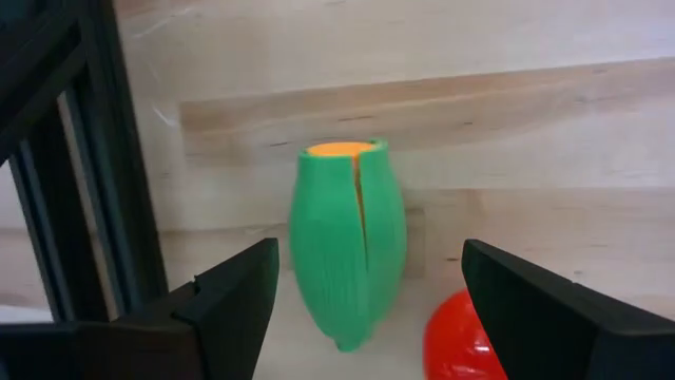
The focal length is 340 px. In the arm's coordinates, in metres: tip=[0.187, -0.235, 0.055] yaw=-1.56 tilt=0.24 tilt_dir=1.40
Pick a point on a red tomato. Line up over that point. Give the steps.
Red tomato: at (460, 357)
Going straight down, the gripper lands at: (379, 229)
Offset right in the picture ≈ 0.033 m
Offset up in the picture ≈ -0.046 m
Picture right, in the arm's axes = (cos(yaw), sin(yaw)) = (cos(-1.56), sin(-1.56)) = (0.011, -1.000)
Picture up, in the arm's axes = (-sin(yaw), cos(yaw)) = (1.000, 0.011)
Move = offset right × picture right + offset up × picture up = 0.033 × (0.011, -1.000) + (-0.046) × (1.000, 0.011) = (-0.046, -0.034) m
Goal = tip + move = (0.187, -0.235) + (-0.046, -0.034) = (0.141, -0.269) m
Length of the move = √((-0.046)² + (-0.034)²) = 0.057 m
Lined up already (within 0.02 m)? 0.057 ≥ 0.02, so no
